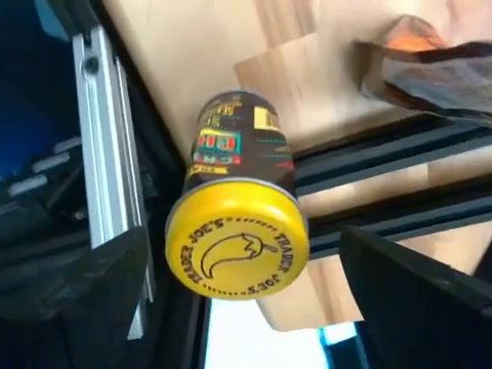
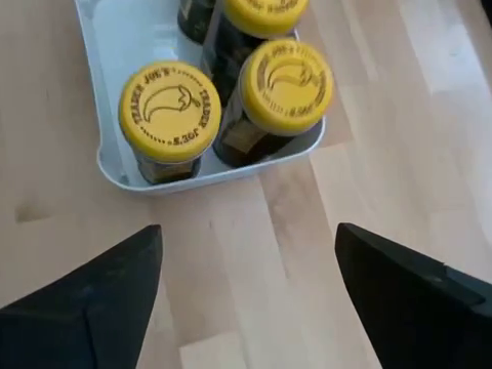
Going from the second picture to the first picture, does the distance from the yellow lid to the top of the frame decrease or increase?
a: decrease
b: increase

b

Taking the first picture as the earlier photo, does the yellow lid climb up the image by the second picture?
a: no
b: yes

b

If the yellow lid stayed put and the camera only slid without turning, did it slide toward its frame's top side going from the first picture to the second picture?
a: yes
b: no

b

